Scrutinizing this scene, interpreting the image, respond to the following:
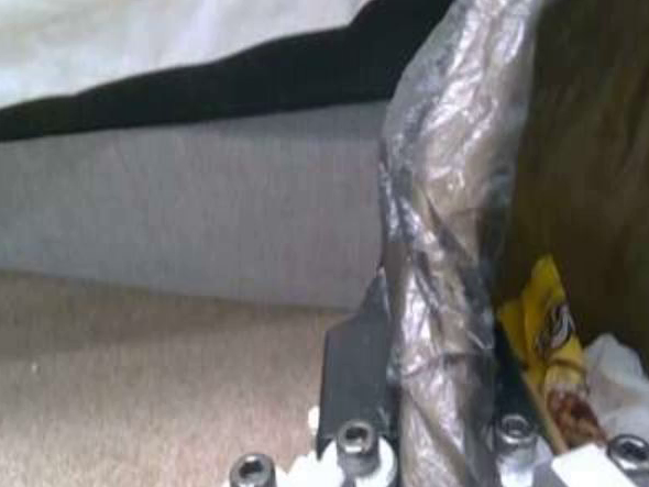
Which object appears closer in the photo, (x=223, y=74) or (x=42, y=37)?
(x=42, y=37)

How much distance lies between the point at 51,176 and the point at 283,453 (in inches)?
11.40

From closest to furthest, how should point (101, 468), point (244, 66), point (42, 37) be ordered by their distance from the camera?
point (42, 37) < point (244, 66) < point (101, 468)

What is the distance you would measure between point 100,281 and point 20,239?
3.30 inches

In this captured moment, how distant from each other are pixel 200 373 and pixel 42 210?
19.5 cm

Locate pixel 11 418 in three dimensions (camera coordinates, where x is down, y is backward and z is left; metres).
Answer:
(0.131, -0.536, 0.309)

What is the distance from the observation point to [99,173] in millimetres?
497

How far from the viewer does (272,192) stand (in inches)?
19.79

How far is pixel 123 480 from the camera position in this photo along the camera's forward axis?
502 millimetres

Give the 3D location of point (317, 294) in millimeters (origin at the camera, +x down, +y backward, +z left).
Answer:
(42, -584, 7)

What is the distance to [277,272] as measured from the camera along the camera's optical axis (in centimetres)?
56.5

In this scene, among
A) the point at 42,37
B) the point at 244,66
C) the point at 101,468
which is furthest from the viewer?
the point at 101,468

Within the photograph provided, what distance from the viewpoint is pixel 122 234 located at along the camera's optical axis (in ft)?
1.79

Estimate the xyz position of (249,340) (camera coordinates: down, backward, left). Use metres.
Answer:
(0.079, -0.575, 0.080)

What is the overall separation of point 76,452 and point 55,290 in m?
0.16

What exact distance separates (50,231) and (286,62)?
301 millimetres

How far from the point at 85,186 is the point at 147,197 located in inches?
2.25

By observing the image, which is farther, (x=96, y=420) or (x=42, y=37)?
(x=96, y=420)

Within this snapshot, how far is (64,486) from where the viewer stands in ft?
1.64

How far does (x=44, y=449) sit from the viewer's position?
520mm

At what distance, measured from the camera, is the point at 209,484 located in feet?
1.63

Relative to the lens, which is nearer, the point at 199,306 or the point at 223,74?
the point at 223,74

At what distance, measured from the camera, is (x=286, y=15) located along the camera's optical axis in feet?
1.13
